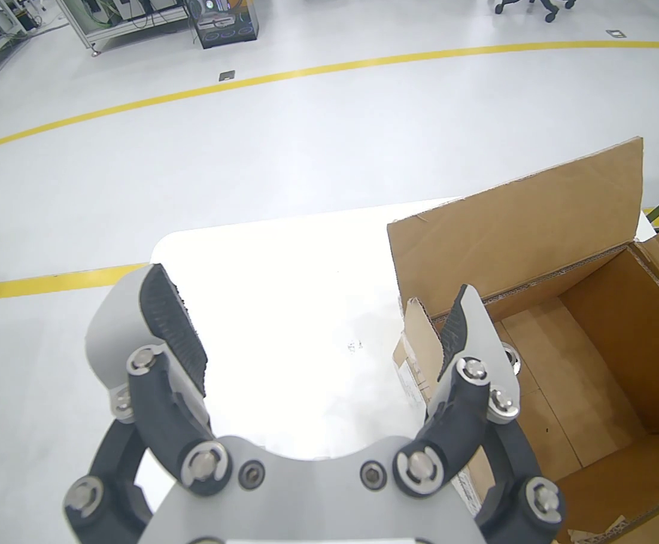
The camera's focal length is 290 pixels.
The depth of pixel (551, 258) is 33 centimeters.
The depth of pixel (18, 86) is 227 centimeters.
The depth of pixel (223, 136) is 167 centimeters.
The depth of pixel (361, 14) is 231 centimeters.
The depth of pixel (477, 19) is 219 centimeters.
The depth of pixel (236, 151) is 160 centimeters.
